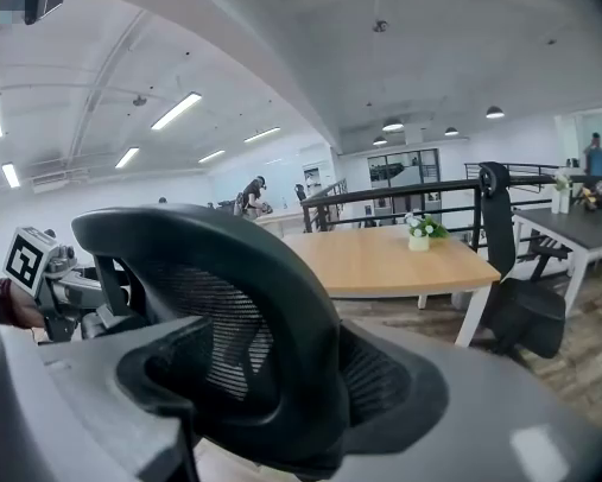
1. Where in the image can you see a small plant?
x=417, y=232
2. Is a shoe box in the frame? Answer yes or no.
no
